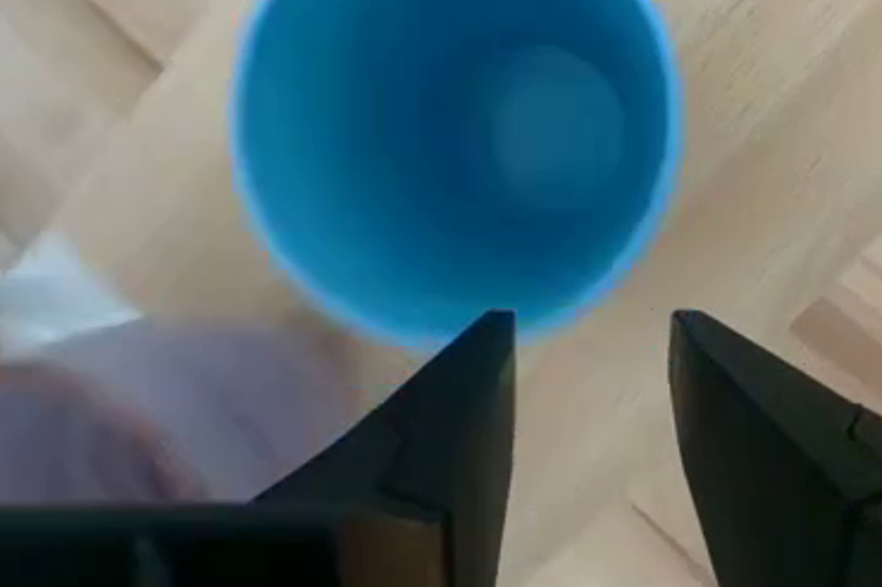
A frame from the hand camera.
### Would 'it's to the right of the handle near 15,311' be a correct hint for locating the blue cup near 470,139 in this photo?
yes

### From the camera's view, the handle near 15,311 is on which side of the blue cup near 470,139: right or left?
left

